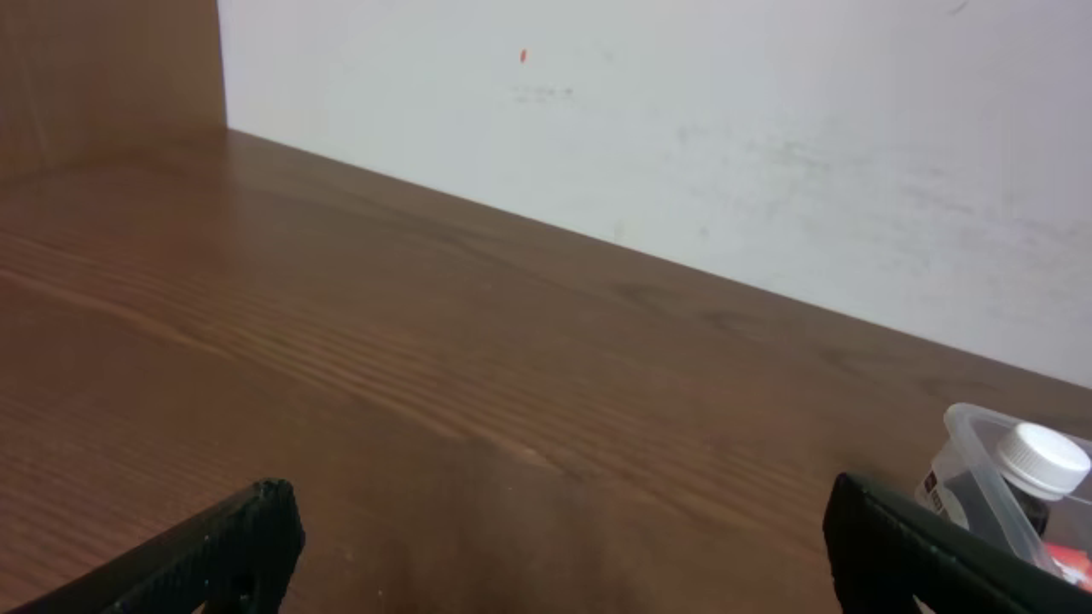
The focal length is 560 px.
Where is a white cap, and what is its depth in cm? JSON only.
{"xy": [1045, 461], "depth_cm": 24.3}
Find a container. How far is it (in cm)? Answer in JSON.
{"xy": [964, 492], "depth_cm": 26.8}
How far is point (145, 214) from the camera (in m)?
0.47
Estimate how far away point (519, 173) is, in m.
0.62
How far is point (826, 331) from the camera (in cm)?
55.6
